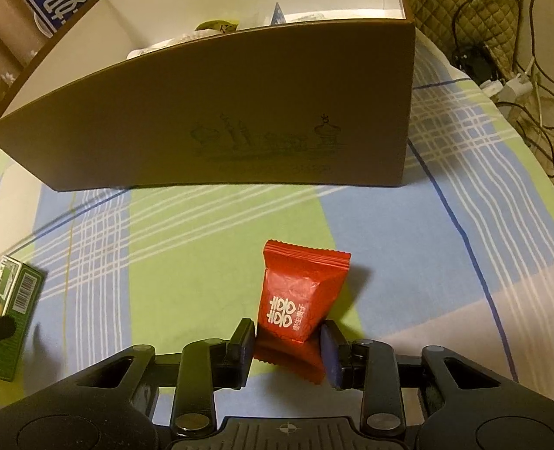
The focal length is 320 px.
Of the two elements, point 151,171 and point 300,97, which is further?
point 151,171

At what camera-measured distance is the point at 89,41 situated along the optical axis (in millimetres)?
308

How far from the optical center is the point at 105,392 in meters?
0.060

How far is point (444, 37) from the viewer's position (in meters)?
0.559

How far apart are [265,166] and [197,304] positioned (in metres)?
0.097

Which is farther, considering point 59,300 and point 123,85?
point 59,300

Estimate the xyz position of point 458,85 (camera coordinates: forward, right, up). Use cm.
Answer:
(22.8, 15.1, 12.2)

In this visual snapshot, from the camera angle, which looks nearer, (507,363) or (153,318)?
(507,363)

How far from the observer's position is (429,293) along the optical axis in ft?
0.535

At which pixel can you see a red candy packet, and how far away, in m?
(298, 296), 0.136 m

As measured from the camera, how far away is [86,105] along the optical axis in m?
0.164

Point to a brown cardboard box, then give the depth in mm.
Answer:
[223,122], 170 mm

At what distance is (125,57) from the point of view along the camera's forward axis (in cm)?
37.4

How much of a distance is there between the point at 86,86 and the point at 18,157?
16.1 centimetres

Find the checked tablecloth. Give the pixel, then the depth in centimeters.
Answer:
(210, 253), 21.3 centimeters

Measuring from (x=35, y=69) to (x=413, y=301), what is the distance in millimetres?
399

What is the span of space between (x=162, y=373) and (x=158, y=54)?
0.131 meters

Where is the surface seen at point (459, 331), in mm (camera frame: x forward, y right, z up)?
(148, 98, -56)

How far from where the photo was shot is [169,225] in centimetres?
23.4

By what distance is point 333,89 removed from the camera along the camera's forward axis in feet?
0.447
